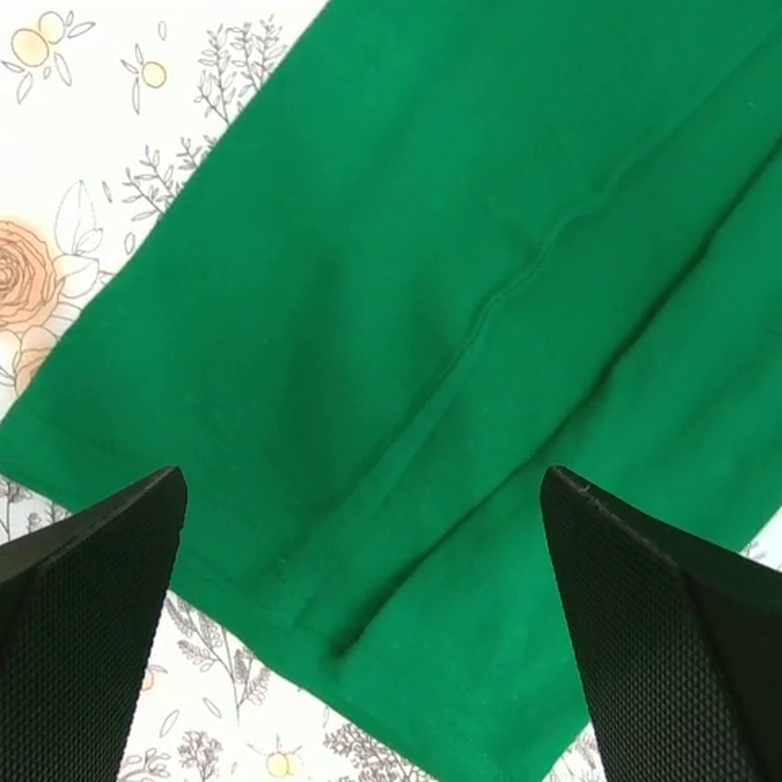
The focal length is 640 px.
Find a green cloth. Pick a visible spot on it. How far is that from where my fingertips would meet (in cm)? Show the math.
Where the fingertips would meet: at (361, 480), depth ~ 14.9 cm
Green cloth: at (505, 240), depth ~ 22.3 cm
Forward = object depth - fingertip depth = 22.3 - 14.9 = 7.4 cm
Right of the fingertips ~ 5.0 cm
Down from the fingertips ~ -7.4 cm
Straight-line distance = sqrt(forward**2 + right**2 + down**2) = sqrt(7.4**2 + 5.0**2 + (-7.4)**2) = 11.6 cm
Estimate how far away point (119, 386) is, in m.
0.227
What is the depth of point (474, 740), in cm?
25.4
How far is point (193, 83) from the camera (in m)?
0.217
